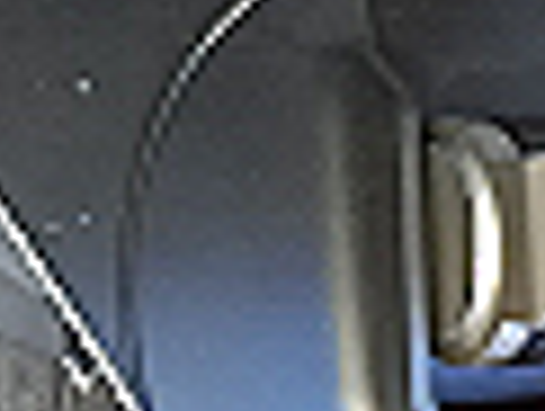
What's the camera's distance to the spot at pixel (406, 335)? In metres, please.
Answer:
0.404 m.
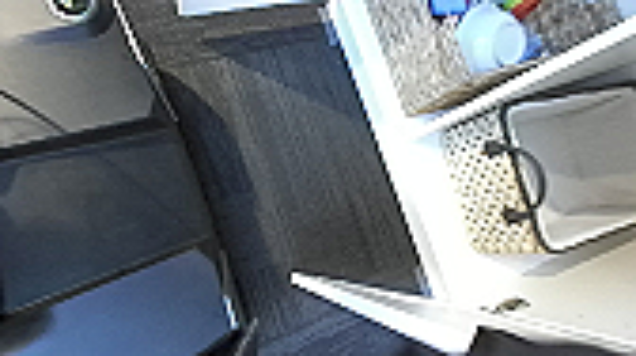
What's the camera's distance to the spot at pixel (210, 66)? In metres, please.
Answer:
0.750 m.
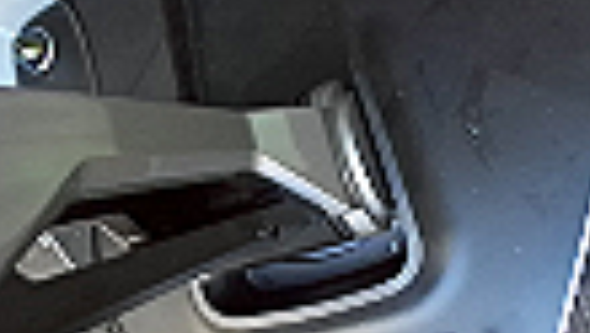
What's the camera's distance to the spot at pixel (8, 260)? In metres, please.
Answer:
0.124 m.
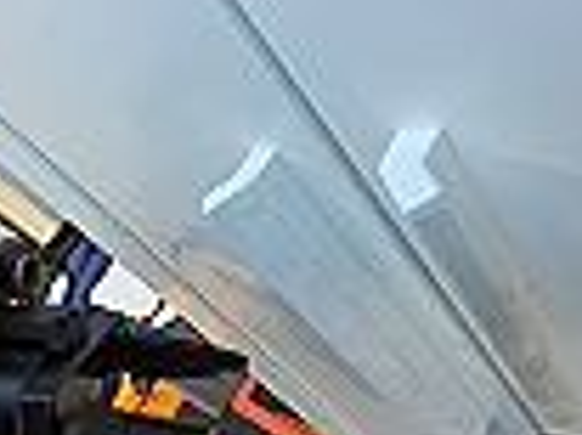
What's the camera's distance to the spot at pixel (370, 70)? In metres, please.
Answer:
0.126 m.
